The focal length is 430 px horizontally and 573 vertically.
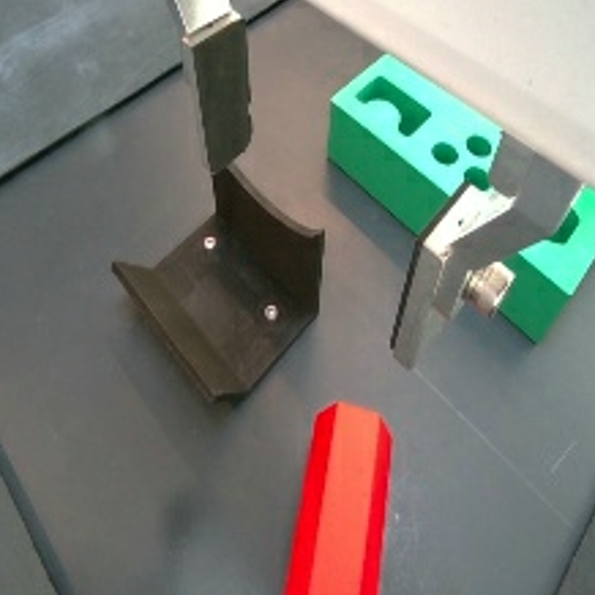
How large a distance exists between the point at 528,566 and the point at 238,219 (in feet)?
0.907

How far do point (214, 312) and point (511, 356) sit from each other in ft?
0.766

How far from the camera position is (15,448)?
289mm

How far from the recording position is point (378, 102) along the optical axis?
1.273 feet

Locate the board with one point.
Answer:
(451,186)

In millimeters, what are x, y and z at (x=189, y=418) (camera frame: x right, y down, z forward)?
(-77, 65, 302)

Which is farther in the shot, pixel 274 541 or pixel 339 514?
pixel 274 541

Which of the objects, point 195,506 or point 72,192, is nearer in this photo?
point 195,506

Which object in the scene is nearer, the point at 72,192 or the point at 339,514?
the point at 339,514

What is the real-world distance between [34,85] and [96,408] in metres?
0.264

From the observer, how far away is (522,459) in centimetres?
29.4

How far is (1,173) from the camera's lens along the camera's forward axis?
396mm

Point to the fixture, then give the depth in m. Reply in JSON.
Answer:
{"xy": [233, 301], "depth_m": 0.340}

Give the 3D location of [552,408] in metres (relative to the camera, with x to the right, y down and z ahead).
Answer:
(0.187, 0.061, 0.312)

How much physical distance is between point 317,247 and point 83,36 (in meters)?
0.324

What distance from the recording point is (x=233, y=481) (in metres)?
0.283

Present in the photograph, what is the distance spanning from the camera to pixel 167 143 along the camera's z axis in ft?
1.422

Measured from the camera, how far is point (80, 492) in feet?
0.908

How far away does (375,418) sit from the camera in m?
0.258
